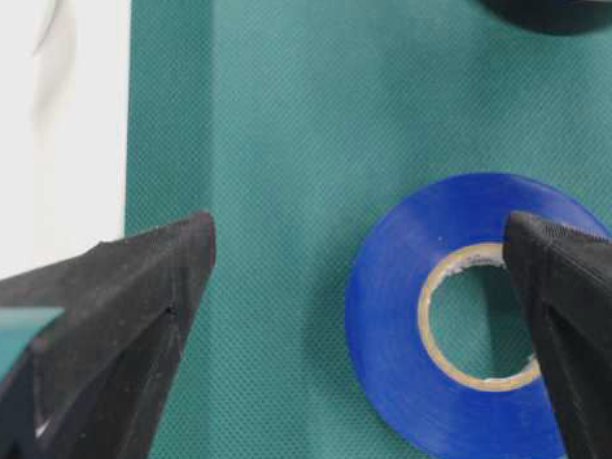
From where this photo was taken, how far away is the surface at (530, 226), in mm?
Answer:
147 millimetres
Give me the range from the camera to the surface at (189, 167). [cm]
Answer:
24.3 centimetres
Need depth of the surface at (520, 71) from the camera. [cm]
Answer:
24.1 centimetres
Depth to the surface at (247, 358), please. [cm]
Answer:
23.0 centimetres
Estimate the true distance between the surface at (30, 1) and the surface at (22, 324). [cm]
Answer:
16.7 centimetres
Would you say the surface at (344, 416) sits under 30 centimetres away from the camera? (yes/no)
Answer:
Yes
